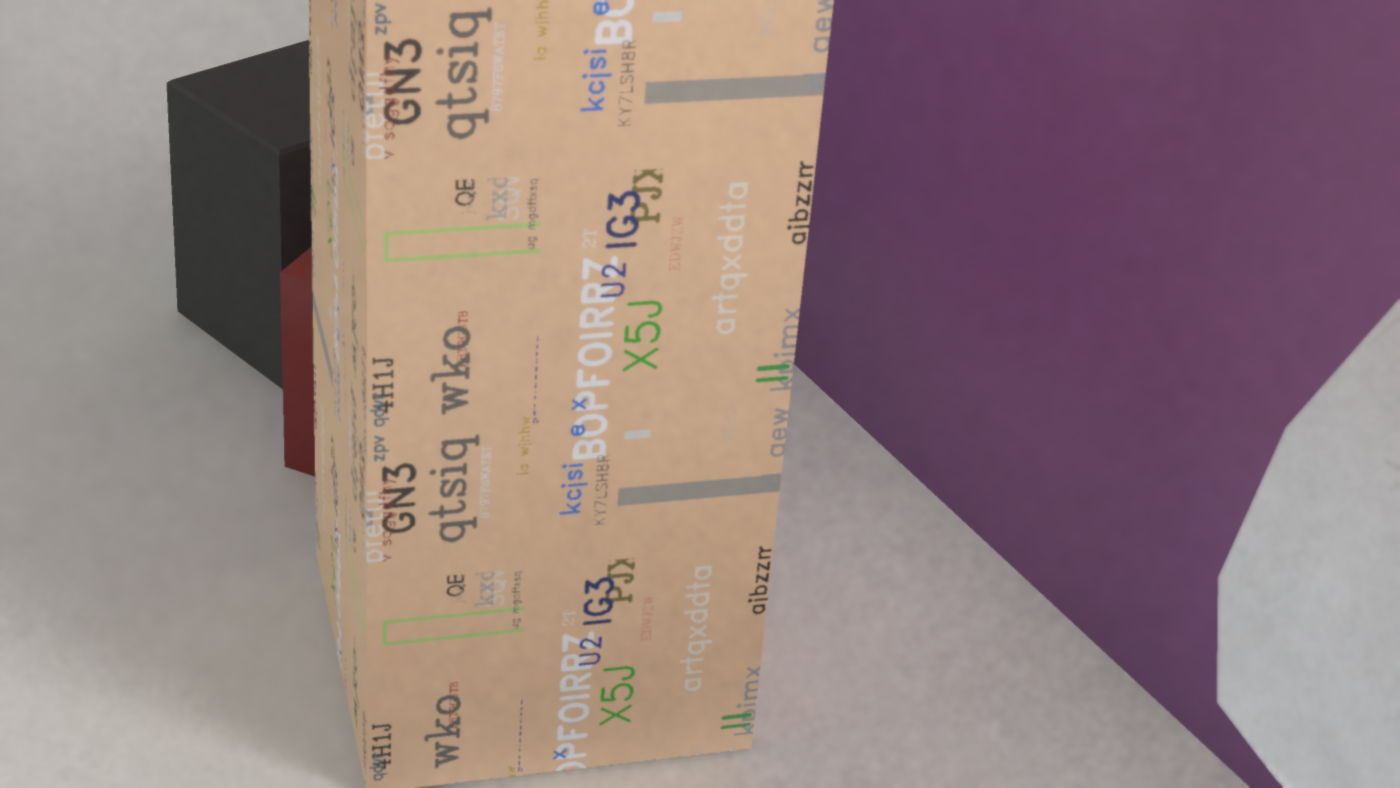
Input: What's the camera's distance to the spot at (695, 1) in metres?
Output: 0.355 m
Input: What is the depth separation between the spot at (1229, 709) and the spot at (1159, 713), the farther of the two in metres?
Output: 0.176 m
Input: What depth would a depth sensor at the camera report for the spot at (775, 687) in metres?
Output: 0.454 m
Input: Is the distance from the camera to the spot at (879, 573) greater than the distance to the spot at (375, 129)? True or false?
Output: true
